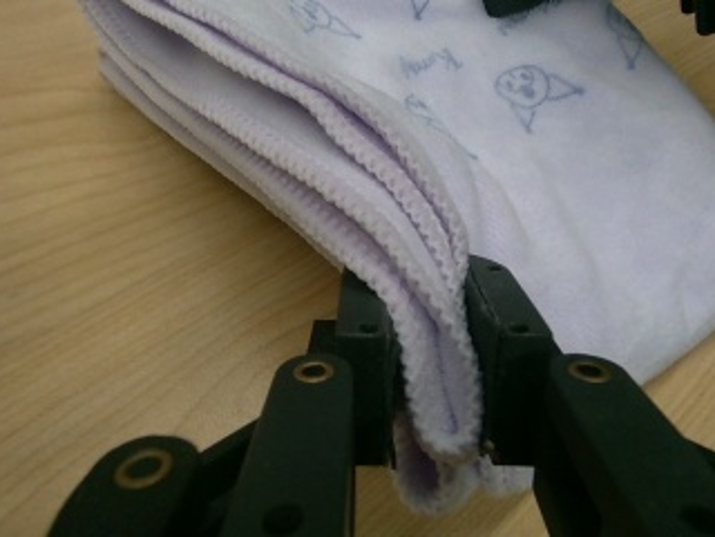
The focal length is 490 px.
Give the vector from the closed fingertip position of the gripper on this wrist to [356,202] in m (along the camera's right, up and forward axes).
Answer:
(-0.013, 0.020, -0.023)

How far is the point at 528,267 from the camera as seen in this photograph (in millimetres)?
121

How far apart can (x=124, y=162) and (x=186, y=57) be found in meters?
0.05

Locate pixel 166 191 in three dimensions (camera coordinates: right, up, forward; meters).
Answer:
(-0.059, 0.024, 0.151)

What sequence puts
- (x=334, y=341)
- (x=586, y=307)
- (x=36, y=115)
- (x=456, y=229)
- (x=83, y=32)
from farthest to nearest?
(x=83, y=32) → (x=36, y=115) → (x=586, y=307) → (x=456, y=229) → (x=334, y=341)

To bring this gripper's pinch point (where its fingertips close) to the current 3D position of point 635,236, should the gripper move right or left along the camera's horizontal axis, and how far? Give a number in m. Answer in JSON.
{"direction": "right", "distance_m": 0.072}

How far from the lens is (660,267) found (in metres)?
0.14

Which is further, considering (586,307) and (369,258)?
(586,307)

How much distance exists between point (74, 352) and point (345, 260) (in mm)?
77

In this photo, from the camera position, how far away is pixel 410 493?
0.09 meters

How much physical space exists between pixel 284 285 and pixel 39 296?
63 millimetres

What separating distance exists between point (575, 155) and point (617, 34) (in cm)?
6.8

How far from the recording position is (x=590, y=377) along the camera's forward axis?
71mm

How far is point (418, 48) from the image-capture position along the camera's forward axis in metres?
0.17

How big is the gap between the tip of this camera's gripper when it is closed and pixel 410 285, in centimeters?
2.5

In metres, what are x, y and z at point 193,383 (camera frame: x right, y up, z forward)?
(-0.041, -0.029, 0.122)

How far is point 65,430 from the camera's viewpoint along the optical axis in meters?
0.11

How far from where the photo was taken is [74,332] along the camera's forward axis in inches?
4.89

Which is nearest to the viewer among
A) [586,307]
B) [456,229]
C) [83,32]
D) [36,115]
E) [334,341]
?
[334,341]

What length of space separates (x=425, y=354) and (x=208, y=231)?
0.280ft

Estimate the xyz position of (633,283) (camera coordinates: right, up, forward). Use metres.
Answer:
(0.078, -0.004, 0.134)

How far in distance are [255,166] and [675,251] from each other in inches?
4.95

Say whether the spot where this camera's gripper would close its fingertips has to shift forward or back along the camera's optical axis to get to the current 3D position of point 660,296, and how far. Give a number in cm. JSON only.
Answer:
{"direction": "forward", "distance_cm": 2.0}

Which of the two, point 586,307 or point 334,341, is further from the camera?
point 586,307

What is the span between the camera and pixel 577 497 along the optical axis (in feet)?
0.22

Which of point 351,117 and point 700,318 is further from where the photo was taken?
point 700,318

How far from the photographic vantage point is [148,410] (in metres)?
0.12
